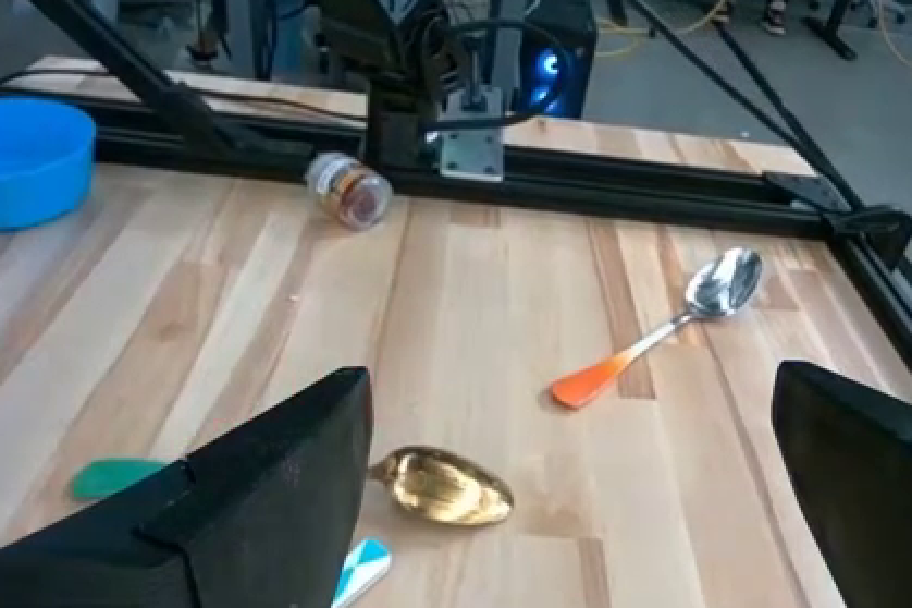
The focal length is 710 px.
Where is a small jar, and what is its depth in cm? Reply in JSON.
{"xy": [349, 188], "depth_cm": 50.3}
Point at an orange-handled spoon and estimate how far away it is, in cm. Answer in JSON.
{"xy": [723, 286], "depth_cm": 48.6}
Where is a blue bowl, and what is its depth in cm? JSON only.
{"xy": [20, 175], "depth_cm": 43.7}
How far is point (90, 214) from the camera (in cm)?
48.9
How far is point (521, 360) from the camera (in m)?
0.43
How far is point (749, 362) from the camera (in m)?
0.46
